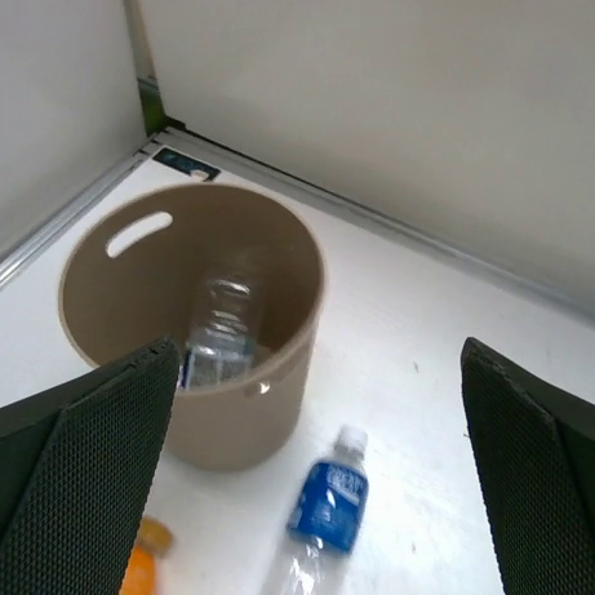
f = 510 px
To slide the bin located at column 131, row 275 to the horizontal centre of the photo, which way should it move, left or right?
right
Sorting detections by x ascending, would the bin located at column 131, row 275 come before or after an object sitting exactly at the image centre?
before
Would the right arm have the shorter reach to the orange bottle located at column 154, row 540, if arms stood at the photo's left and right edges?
no
